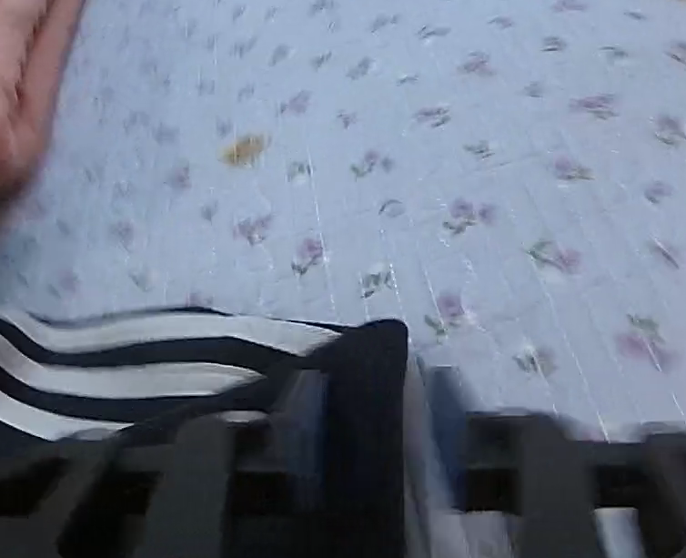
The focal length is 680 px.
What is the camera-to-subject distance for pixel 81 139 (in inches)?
14.06

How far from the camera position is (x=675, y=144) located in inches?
8.38

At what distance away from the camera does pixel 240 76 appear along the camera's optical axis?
13.40 inches

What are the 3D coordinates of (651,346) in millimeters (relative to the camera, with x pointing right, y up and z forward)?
(83, -19, 170)

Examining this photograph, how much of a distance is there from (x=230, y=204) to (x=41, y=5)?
25.3 cm

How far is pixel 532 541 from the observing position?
0.065 meters

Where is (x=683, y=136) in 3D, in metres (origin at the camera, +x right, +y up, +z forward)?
(0.119, 0.048, 0.214)

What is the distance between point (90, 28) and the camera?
46.2 cm

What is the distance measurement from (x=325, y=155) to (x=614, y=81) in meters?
0.120

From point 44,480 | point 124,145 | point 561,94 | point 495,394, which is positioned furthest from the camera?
point 124,145

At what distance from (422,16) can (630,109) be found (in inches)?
5.14

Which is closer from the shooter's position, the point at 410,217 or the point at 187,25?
the point at 410,217

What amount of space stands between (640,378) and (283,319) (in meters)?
0.112

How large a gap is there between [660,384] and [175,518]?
0.445ft

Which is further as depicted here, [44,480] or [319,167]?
[319,167]

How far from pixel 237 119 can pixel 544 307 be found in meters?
0.183

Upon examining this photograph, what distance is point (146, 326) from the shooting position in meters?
0.236

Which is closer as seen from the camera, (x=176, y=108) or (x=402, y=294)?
(x=402, y=294)

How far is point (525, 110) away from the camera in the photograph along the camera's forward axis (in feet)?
0.819

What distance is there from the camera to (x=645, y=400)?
0.161m

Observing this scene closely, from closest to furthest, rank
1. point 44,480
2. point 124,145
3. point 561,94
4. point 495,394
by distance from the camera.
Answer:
1. point 44,480
2. point 495,394
3. point 561,94
4. point 124,145

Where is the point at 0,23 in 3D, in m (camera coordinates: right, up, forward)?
(-0.205, 0.147, 0.348)

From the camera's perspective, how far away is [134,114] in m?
0.354
